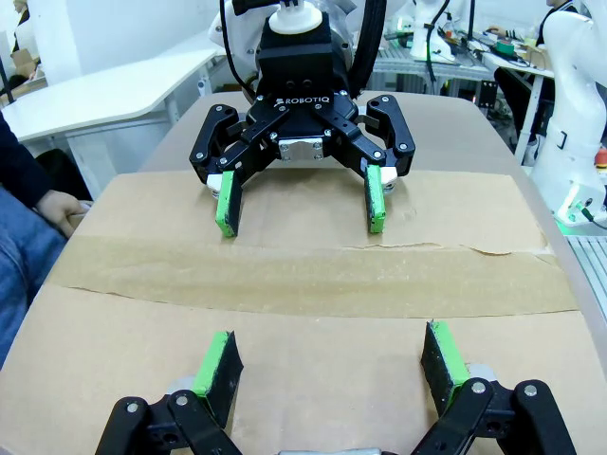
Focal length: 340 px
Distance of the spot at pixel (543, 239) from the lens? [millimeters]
199 mm from the camera.
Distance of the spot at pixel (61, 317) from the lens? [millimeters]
163 mm from the camera.
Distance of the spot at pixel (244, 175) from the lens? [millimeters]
235 mm from the camera.
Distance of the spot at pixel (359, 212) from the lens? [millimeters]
229 mm from the camera.
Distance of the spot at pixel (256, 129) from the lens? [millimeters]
226 mm from the camera.
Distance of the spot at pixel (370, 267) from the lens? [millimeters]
193 mm from the camera.
